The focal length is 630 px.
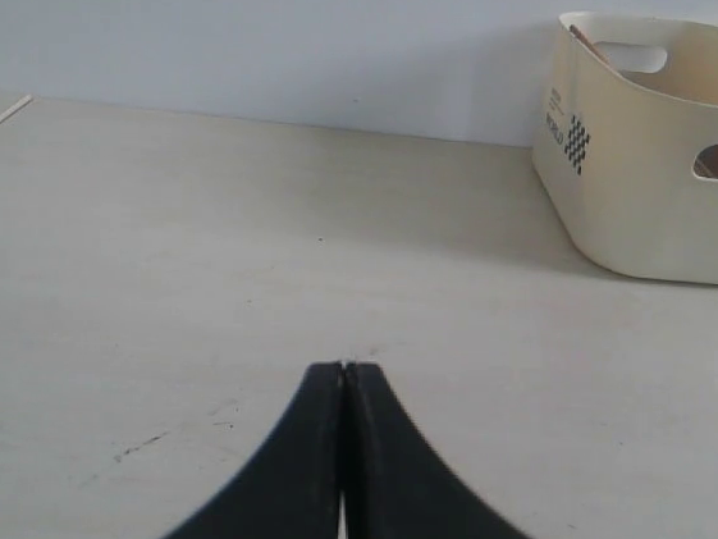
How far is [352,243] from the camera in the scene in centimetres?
49.9

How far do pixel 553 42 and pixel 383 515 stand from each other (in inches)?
24.75

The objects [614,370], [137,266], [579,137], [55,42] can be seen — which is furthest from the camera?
[55,42]

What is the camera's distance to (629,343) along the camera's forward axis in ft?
1.412

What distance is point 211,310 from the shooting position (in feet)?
1.374

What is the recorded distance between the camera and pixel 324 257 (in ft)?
1.574

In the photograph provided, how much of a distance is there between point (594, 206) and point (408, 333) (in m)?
0.185

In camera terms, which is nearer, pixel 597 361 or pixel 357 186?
pixel 597 361

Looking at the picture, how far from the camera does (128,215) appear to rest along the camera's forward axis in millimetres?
503

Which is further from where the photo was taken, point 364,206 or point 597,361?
point 364,206

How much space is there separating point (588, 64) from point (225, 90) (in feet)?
1.199

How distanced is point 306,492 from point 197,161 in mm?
550

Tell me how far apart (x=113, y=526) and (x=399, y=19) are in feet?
1.652

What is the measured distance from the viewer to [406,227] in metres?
0.528

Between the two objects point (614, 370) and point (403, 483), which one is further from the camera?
point (614, 370)

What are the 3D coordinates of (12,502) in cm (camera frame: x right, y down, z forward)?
(-16.1, 10.8, 29.7)

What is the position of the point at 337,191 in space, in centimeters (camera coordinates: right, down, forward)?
(-2.0, -7.1, 56.7)

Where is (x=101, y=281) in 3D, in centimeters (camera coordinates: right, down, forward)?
(-17.8, 0.8, 43.4)

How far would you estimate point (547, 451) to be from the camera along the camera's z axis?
1.148ft

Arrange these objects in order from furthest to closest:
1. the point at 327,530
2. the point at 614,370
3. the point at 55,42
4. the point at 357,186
1. the point at 55,42
2. the point at 357,186
3. the point at 614,370
4. the point at 327,530

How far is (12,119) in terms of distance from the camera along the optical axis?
0.630 m

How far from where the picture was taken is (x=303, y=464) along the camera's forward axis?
0.267ft
